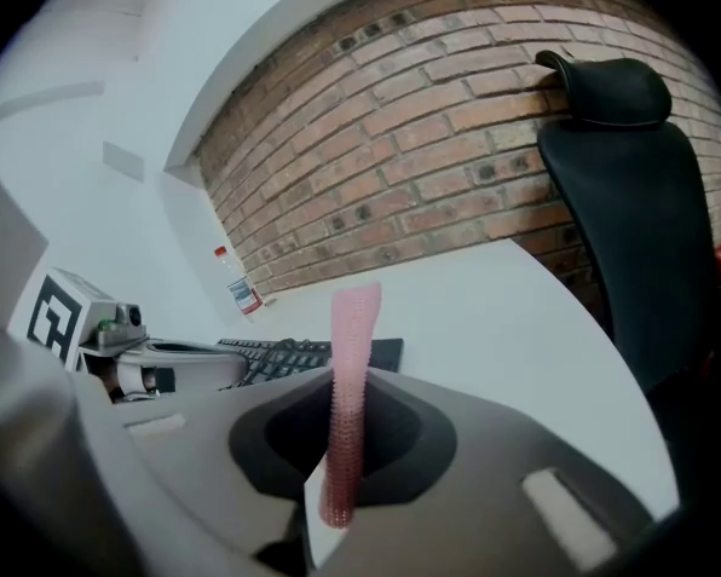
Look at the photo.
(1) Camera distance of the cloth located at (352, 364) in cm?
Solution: 8.6 centimetres
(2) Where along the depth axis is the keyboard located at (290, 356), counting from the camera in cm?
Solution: 22.2 centimetres
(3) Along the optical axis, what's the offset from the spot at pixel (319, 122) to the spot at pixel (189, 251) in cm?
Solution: 17.7 centimetres
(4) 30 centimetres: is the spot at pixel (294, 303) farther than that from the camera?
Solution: yep
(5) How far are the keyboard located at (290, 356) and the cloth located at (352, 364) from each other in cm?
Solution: 17.0 centimetres
